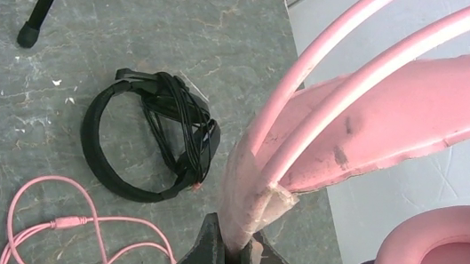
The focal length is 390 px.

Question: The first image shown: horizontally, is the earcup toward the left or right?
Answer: right

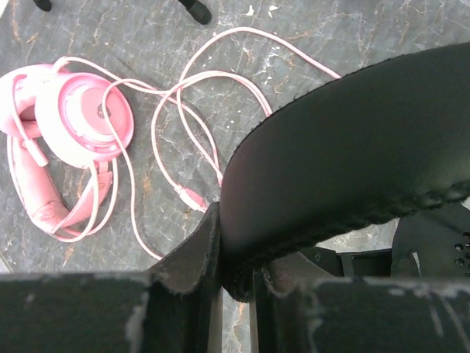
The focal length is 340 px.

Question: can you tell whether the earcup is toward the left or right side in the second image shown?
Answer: left

